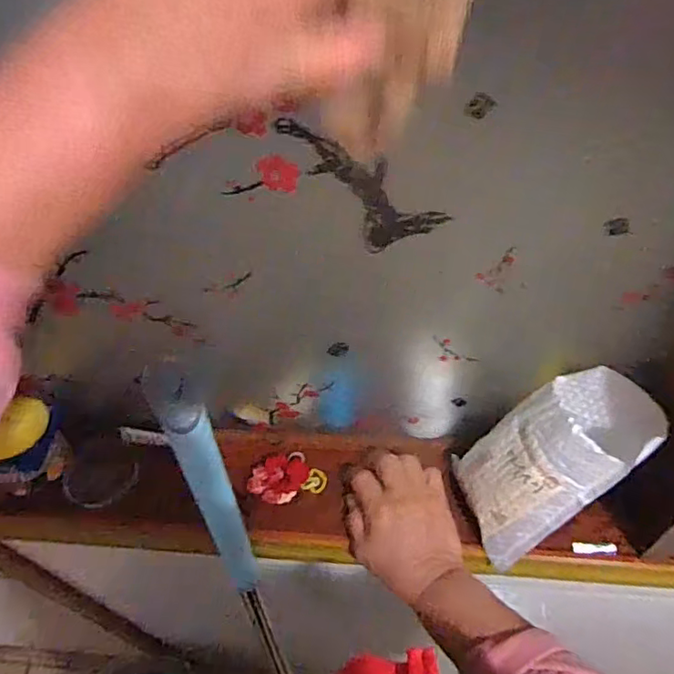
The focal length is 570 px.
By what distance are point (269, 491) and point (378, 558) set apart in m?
0.140

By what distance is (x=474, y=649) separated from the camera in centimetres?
47.2

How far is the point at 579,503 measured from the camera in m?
0.499

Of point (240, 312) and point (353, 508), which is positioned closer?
point (353, 508)

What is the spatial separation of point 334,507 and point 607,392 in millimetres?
298

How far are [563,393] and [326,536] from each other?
0.923ft

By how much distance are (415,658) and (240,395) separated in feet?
1.420

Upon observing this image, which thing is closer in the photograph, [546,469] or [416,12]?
[416,12]

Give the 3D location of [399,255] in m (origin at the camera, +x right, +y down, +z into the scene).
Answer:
(0.065, -0.084, 0.587)

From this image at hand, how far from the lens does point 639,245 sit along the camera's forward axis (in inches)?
18.51

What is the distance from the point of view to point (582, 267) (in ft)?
1.672

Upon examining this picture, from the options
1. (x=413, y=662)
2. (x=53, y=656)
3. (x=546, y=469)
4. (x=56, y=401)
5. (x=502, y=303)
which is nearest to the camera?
(x=413, y=662)

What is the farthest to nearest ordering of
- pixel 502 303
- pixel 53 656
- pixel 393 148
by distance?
pixel 53 656 → pixel 502 303 → pixel 393 148

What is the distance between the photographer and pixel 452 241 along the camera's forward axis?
0.562m

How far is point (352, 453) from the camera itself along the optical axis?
2.093 ft

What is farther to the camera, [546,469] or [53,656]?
[53,656]

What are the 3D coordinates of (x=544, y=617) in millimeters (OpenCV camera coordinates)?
(502, 679, 1371)

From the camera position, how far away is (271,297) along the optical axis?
639 mm

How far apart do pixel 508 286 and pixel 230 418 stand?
13.09 inches

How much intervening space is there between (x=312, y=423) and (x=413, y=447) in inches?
4.51

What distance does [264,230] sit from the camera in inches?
24.37

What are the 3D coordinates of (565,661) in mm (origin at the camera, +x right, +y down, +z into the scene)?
(181, 258, 450)

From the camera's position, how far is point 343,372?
631mm
